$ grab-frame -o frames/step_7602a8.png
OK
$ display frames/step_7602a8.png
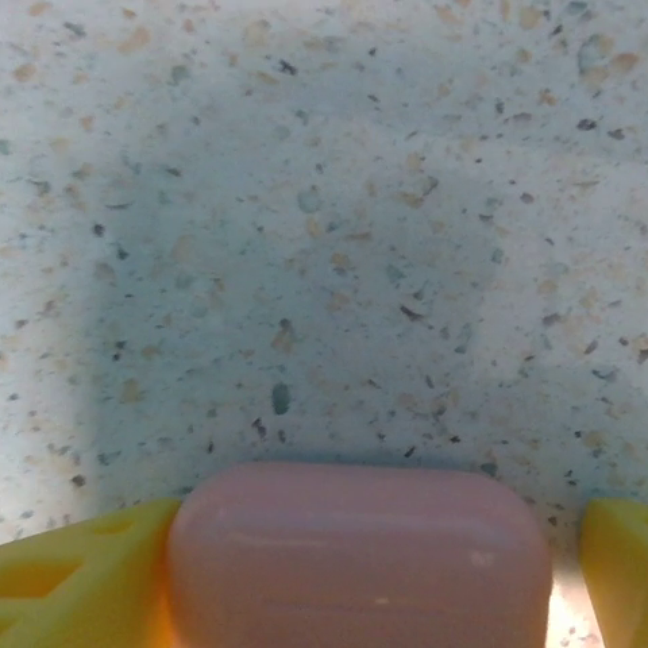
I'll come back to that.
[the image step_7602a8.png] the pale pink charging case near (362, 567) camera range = 7.4 centimetres
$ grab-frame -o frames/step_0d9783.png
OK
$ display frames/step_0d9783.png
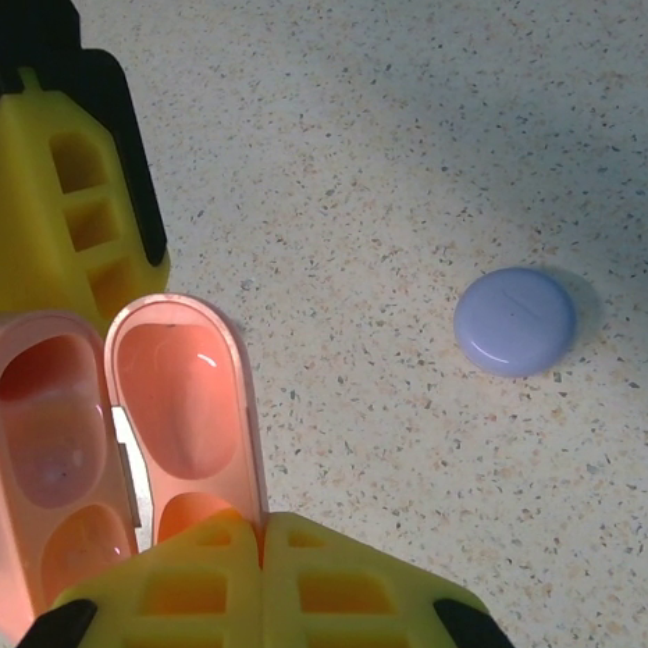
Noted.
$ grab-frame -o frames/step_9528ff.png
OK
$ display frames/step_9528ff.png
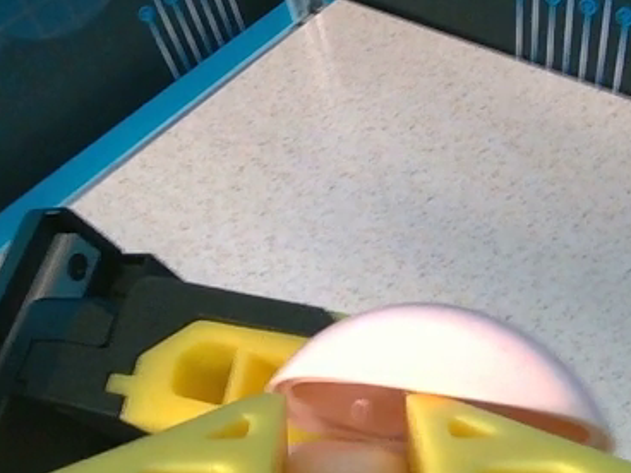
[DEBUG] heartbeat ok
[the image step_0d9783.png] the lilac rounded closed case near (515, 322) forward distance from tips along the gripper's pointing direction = 14.4 centimetres
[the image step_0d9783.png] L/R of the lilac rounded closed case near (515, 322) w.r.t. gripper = Right
